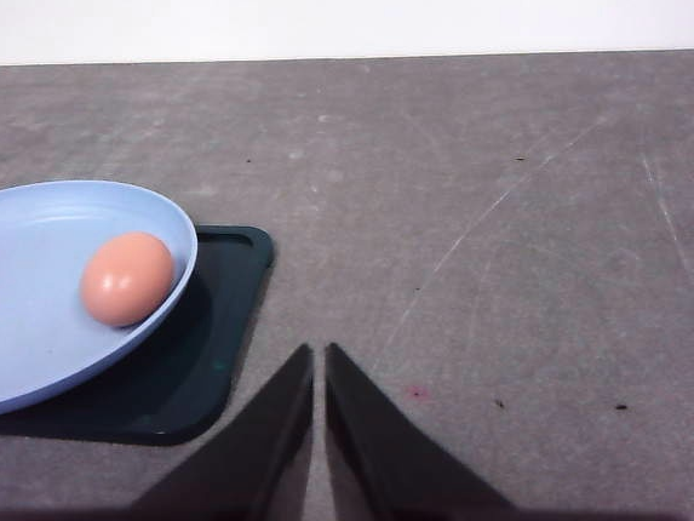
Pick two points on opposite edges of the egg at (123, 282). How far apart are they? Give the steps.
True span ≈ 5.1 cm
Opposite edges: (91, 315), (163, 243)
Span in the image = √((163 - 91)² + (315 - 243)²) = 102 px
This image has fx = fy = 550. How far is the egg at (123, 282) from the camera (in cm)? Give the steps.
Depth = focal length · true span / span in the image = 550 · 5.1 / 102 = 27.5 cm
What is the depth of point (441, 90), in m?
0.590
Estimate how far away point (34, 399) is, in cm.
23.8
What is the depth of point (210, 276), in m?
0.335
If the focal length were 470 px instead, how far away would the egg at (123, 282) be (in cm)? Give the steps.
Depth = focal length · true span / span in the image = 470 · 5.1 / 102 = 23.5 cm
